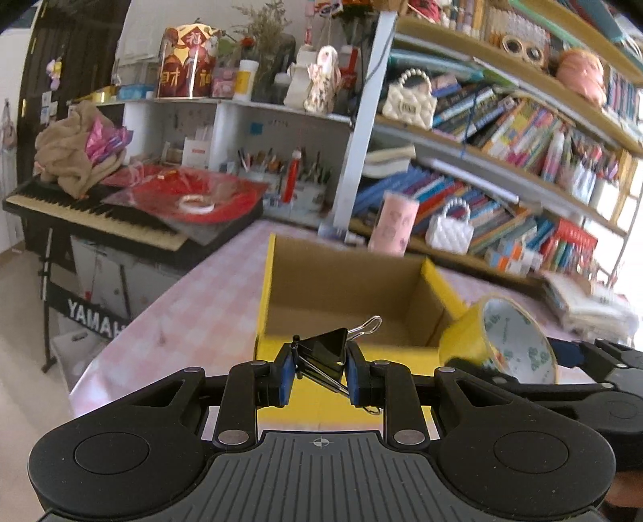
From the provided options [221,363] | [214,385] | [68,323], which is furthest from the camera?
[68,323]

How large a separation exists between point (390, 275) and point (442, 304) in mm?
108

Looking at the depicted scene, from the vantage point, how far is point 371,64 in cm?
55.9

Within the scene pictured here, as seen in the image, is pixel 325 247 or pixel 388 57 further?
pixel 388 57

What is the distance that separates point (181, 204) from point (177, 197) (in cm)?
3.9

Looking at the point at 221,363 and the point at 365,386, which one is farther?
the point at 221,363

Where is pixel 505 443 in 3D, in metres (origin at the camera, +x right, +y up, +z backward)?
(0.041, -0.037, -0.051)

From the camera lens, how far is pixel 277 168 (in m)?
0.905

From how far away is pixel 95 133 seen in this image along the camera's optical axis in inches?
27.07

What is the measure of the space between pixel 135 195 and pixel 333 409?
63.4cm

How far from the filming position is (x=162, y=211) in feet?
1.786

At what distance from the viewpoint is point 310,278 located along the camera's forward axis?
0.442 meters

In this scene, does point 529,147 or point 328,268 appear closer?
point 328,268

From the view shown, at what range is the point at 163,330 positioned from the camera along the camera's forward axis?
348 millimetres

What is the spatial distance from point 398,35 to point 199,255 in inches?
29.94

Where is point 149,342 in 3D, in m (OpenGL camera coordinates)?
(-0.216, -0.081, -0.323)

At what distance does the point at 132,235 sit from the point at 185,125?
2.224ft

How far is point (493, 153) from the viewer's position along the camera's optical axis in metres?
0.670

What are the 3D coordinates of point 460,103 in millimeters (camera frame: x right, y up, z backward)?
(354, 447, -617)

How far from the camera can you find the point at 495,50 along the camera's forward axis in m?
0.493

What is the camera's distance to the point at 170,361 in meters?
0.308

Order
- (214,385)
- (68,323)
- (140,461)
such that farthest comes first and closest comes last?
1. (68,323)
2. (214,385)
3. (140,461)
